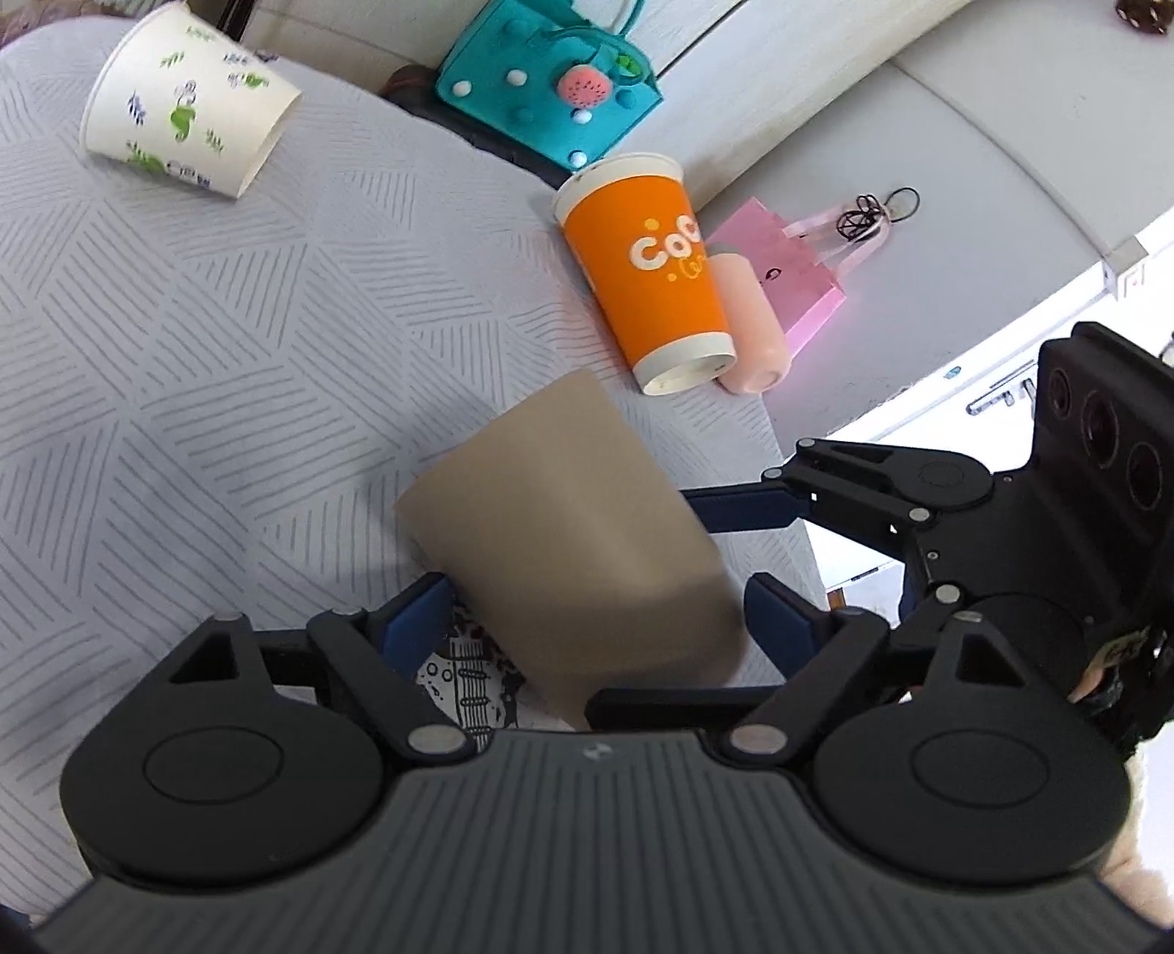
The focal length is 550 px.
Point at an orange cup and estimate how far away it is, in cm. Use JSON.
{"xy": [625, 216], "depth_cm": 29.1}
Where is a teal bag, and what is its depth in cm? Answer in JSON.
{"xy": [536, 71], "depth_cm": 62.0}
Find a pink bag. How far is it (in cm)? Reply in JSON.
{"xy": [805, 293], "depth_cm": 87.1}
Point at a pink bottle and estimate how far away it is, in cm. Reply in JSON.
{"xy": [760, 339], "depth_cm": 36.9}
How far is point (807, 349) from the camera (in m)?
0.935
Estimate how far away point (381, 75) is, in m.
0.699
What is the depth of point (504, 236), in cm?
29.6
